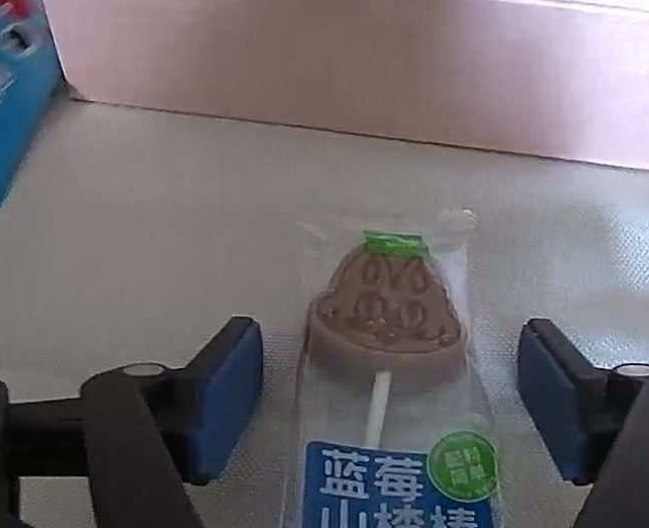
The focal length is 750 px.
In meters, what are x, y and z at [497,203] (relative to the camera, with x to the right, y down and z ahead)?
(0.046, -0.016, 0.197)

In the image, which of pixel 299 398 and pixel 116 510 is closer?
pixel 116 510

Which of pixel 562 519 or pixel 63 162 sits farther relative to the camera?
pixel 63 162

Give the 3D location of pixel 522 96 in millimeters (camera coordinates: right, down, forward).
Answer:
(53, -44, 195)

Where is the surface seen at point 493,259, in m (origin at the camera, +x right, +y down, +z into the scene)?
(0.042, -0.001, 0.184)

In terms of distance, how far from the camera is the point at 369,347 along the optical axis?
145 mm

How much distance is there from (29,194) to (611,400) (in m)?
0.176

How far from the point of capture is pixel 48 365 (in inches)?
6.72

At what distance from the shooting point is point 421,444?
0.134 metres

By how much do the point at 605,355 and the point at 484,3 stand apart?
9.1cm

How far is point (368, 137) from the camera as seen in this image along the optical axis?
8.62 inches

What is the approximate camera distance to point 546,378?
0.381 feet

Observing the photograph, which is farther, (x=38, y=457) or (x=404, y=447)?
(x=404, y=447)

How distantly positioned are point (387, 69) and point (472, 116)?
27 millimetres

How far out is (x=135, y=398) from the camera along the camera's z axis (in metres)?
0.092

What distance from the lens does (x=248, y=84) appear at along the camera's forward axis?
0.713 ft

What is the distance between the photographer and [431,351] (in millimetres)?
144

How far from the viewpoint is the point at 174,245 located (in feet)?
0.641

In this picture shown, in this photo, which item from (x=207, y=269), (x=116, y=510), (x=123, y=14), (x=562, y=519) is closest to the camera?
(x=116, y=510)

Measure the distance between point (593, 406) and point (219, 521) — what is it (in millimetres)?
76

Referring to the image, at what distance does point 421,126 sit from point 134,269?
0.089 meters

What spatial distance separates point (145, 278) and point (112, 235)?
2.0cm

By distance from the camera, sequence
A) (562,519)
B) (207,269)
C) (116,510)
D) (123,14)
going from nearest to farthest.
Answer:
(116,510)
(562,519)
(207,269)
(123,14)
